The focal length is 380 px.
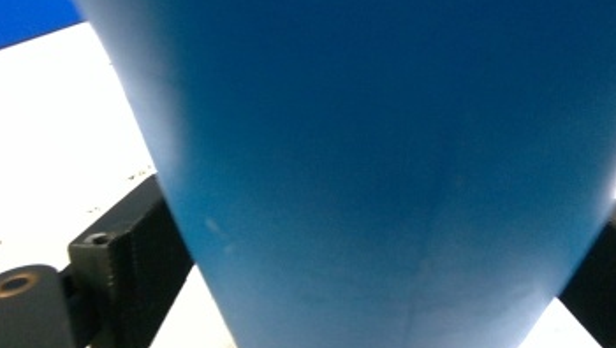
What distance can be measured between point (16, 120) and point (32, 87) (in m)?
0.034

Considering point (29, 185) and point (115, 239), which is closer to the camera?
point (115, 239)

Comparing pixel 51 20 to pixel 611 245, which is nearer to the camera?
pixel 611 245

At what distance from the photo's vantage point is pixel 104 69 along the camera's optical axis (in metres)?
0.269

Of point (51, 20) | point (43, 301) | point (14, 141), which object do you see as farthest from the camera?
point (51, 20)

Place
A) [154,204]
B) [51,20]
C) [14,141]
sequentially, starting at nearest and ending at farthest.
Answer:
[154,204] < [14,141] < [51,20]

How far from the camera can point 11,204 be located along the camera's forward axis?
0.195 m

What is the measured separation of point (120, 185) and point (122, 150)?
2.7 centimetres

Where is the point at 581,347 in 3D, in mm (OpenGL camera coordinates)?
(95, -60, -131)

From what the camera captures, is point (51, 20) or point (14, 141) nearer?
point (14, 141)

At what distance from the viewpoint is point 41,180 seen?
204 mm

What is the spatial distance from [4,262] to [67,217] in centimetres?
3.0

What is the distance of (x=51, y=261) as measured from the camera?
172mm

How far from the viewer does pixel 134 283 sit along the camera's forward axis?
0.233 ft

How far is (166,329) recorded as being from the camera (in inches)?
5.88

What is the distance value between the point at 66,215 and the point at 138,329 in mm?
143

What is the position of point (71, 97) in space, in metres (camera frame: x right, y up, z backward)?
(-0.153, 0.050, -0.249)

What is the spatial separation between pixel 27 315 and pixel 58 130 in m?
0.210

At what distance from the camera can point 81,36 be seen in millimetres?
301

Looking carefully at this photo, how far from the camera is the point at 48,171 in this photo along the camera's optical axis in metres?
0.208

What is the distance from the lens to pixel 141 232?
7.3 centimetres

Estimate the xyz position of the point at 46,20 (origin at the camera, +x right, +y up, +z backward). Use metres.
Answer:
(-0.203, 0.120, -0.299)

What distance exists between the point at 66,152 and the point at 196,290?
123 mm
